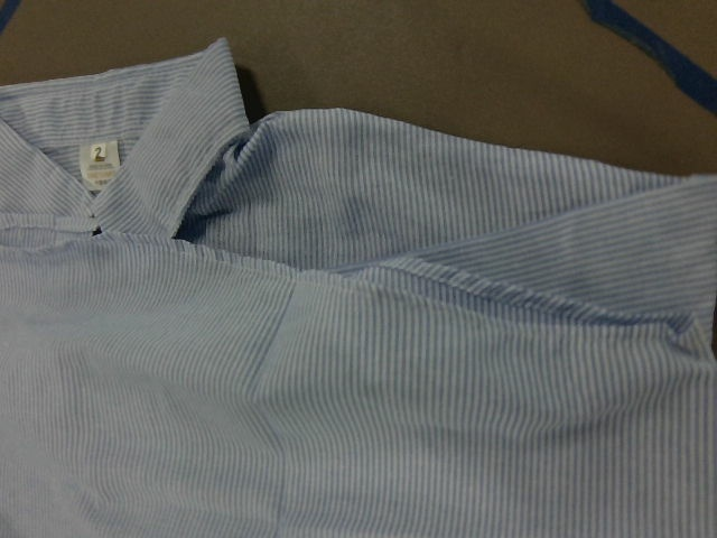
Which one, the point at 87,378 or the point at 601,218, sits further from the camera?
the point at 87,378

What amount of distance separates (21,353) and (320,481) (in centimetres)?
17.7

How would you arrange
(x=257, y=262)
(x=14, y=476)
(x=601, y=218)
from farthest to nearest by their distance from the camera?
(x=14, y=476), (x=257, y=262), (x=601, y=218)

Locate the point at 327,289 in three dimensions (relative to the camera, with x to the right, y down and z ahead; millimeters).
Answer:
(-14, 9, 218)

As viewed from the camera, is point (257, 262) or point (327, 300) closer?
point (327, 300)

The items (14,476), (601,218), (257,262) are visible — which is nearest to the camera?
(601,218)

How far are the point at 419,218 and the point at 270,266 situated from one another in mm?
72

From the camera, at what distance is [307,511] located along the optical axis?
0.745ft

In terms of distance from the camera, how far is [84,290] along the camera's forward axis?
26.7 centimetres

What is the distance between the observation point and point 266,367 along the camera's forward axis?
22.2 cm

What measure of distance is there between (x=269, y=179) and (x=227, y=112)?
0.120 ft

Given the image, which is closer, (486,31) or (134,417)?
(486,31)

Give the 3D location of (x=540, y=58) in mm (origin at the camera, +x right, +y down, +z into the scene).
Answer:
(72, -83, 205)

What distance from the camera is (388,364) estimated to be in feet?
0.673

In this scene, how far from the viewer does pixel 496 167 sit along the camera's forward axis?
210 millimetres

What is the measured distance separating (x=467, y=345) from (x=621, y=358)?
2.16 inches

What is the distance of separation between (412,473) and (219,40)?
0.213 metres

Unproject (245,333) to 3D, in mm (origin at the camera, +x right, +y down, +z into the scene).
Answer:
(-51, 30, 231)

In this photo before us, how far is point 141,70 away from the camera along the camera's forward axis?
262 millimetres

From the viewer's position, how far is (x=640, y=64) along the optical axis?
0.637ft

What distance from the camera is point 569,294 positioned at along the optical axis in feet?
0.666

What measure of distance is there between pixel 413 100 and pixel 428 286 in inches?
3.15

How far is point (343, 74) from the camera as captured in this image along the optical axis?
0.757 ft
